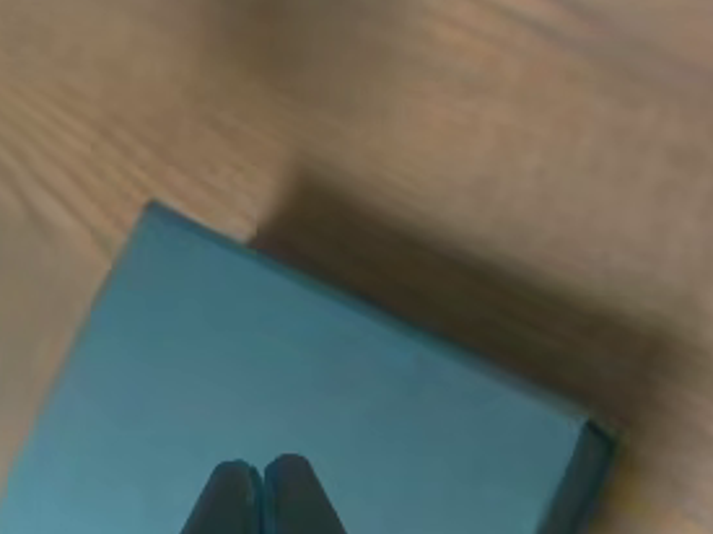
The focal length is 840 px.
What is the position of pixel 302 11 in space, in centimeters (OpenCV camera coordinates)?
(-3.1, -14.3, 46.4)

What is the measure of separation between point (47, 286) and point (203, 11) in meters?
0.190

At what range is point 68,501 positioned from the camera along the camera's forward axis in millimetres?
340

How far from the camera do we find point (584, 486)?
298 mm

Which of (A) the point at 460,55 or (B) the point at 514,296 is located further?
(A) the point at 460,55

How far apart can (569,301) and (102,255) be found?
0.258 meters

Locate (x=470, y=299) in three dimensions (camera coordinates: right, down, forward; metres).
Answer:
(0.049, 0.014, 0.385)

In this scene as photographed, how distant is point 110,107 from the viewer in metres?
0.503

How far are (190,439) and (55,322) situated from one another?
18.8 centimetres

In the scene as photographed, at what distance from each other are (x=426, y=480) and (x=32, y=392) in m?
0.274

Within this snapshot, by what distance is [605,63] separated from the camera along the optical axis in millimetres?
390

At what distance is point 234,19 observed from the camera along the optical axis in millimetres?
481

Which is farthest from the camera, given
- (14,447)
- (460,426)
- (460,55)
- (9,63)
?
(9,63)

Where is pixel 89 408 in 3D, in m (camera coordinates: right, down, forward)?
(-0.113, 0.060, 0.348)

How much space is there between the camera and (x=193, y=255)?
0.348 m

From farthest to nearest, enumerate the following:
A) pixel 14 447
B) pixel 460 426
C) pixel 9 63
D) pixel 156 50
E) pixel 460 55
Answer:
pixel 9 63 > pixel 156 50 > pixel 14 447 > pixel 460 55 > pixel 460 426

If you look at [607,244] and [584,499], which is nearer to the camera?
[584,499]

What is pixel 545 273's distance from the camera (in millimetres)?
376

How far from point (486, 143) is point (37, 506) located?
0.257 m

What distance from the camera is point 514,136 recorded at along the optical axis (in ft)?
1.301

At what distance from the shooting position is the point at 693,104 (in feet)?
1.214

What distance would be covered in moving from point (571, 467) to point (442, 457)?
40 millimetres

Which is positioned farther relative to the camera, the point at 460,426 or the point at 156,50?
the point at 156,50
